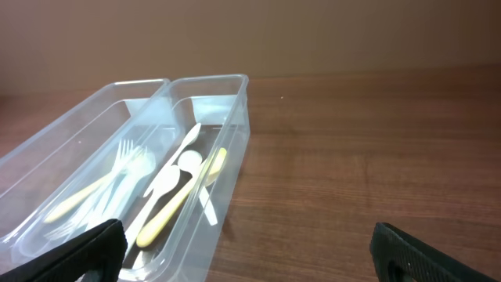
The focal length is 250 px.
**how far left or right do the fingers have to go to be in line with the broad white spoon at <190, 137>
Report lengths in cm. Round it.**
10 to the left

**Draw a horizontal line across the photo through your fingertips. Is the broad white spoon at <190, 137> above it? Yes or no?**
yes

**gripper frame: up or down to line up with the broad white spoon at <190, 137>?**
down

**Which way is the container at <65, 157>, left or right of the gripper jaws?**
left

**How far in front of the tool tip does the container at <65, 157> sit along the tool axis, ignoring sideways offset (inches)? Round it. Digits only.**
10

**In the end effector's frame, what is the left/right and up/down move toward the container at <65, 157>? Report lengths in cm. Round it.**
27 to the left, then 10 down

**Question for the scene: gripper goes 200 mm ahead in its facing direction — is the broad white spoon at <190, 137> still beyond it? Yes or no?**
yes

